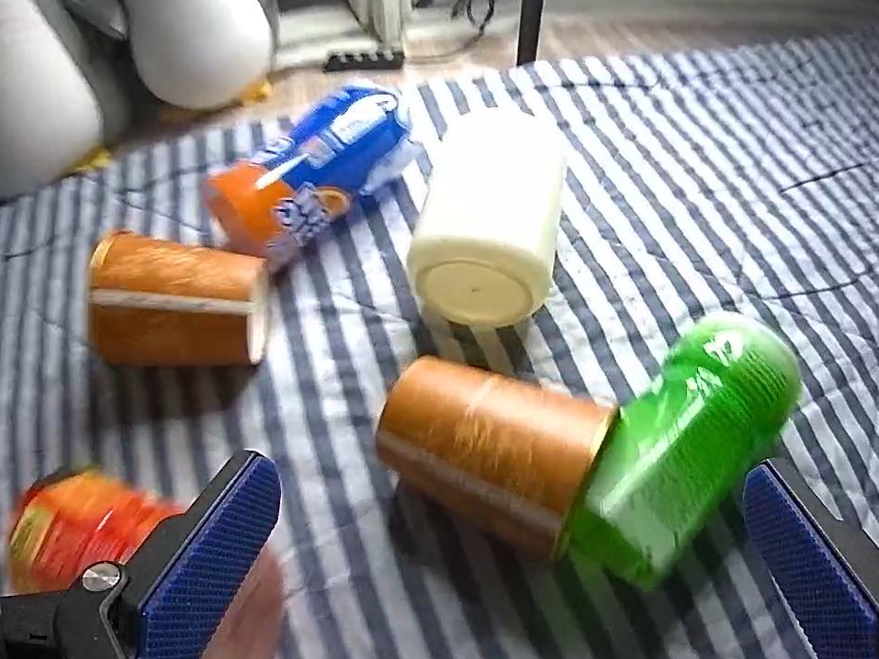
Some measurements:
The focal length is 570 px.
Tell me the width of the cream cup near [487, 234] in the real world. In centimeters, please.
6.7 centimeters
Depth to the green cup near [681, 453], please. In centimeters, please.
21.0 centimeters
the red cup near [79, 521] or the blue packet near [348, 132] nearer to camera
the red cup
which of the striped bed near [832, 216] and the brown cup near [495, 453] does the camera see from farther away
the striped bed
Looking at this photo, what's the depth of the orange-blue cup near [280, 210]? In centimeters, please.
28.3 centimeters
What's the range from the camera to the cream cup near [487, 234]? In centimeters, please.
25.9 centimeters
